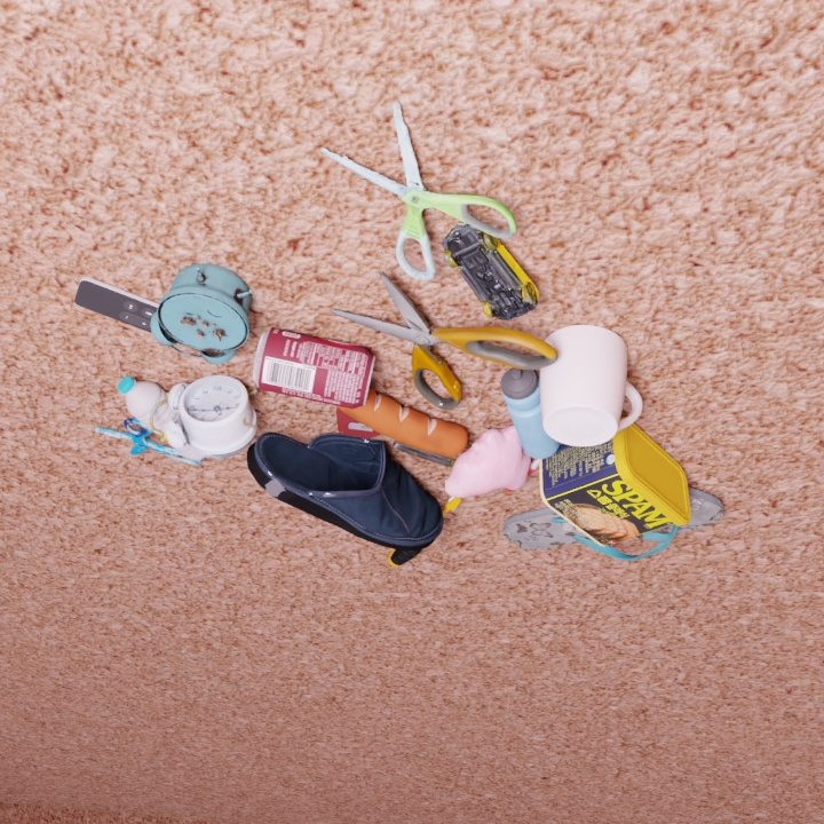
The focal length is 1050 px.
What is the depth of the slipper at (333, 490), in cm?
117.2
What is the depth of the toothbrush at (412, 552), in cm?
133.6
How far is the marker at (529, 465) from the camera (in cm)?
116.9
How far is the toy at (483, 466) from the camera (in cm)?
114.0
